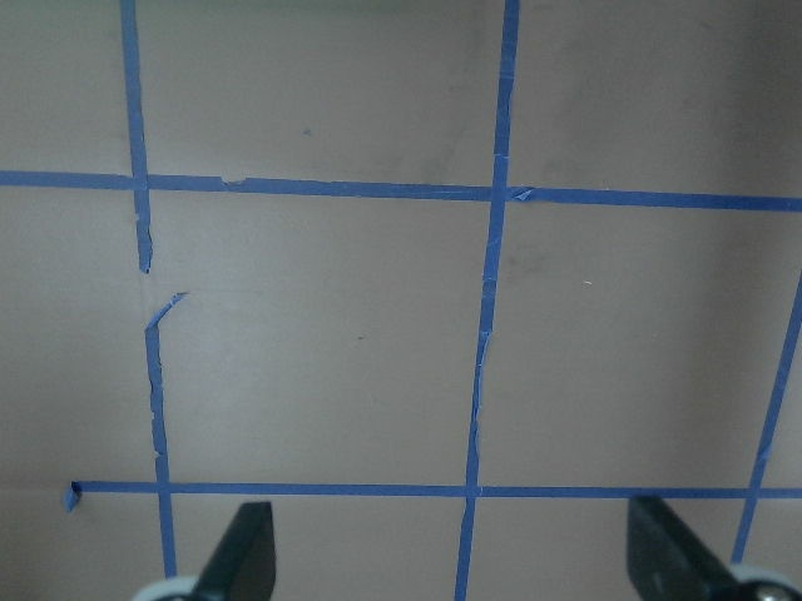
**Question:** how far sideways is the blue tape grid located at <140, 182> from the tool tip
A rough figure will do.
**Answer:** 19 centimetres left

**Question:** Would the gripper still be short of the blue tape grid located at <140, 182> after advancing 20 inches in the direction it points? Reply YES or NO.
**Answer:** NO

